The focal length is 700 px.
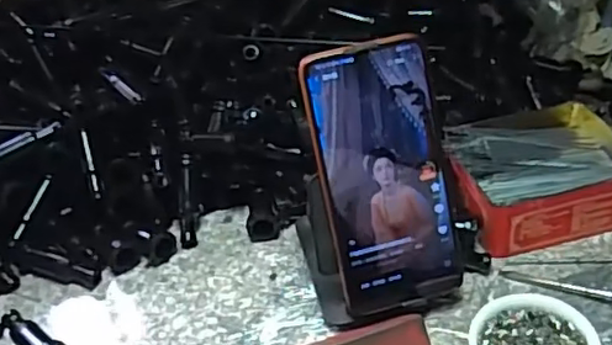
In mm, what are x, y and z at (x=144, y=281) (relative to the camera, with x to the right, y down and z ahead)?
(-118, 80, 520)

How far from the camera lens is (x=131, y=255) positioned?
1.710 feet

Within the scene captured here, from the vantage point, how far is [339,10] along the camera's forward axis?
25.71 inches

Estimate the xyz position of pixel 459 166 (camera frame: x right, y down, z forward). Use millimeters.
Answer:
(113, -4, 511)

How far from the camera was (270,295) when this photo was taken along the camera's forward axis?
49.5 centimetres

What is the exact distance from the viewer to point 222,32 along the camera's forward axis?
0.61 m

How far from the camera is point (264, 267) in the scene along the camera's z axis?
51.5 cm

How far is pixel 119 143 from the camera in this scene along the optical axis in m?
0.55

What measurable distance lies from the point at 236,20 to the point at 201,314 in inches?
10.25

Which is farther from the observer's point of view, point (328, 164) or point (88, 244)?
point (88, 244)

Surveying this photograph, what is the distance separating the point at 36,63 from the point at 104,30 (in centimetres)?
6.3

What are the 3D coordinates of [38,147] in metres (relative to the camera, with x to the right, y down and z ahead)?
(-0.203, -0.019, 0.539)

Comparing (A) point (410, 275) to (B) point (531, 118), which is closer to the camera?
(A) point (410, 275)

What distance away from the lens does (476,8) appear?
719 mm

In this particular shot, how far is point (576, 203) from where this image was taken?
0.48 meters

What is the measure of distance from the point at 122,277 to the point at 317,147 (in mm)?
202

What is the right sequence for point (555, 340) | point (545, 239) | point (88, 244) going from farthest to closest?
1. point (88, 244)
2. point (545, 239)
3. point (555, 340)

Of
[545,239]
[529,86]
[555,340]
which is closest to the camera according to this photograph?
[555,340]

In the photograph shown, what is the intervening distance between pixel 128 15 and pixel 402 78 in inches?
11.93

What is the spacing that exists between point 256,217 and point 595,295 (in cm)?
24.4

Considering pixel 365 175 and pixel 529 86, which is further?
pixel 529 86

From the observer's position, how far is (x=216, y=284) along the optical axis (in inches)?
20.01

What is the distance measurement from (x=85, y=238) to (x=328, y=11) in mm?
294
